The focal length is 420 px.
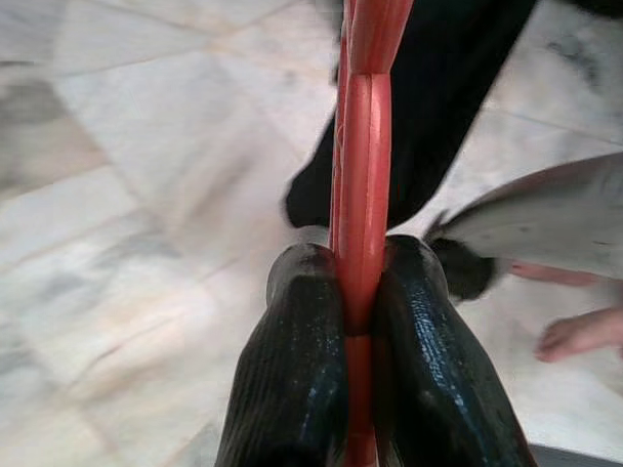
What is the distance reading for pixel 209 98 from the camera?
0.882 metres

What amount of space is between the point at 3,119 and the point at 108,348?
521 millimetres

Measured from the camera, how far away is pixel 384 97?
0.080m

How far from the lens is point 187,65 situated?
900mm

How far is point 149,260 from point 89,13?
1.918 feet

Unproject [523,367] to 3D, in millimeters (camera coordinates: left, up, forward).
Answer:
(-426, -270, 819)

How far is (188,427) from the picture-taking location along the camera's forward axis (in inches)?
25.94

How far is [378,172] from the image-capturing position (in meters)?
0.080

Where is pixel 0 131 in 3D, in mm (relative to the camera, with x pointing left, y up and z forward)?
(613, 201, 819)

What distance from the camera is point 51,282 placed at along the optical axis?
71.2cm

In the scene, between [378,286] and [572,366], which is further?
[572,366]

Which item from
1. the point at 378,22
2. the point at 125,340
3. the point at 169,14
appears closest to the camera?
the point at 378,22

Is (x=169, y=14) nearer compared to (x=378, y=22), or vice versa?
(x=378, y=22)

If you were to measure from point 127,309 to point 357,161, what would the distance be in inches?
28.29

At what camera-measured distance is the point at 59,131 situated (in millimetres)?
829

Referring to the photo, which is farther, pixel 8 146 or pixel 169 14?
pixel 169 14

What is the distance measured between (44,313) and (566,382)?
0.983m

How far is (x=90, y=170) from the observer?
812mm

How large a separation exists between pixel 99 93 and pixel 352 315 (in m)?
0.946

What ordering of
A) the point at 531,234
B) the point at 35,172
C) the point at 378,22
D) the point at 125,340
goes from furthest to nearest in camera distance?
the point at 35,172, the point at 125,340, the point at 531,234, the point at 378,22

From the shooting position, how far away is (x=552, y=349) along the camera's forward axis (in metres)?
0.715

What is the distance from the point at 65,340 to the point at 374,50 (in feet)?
2.483

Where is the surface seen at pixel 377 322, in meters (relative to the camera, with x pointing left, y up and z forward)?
(-0.012, -0.016, 0.073)
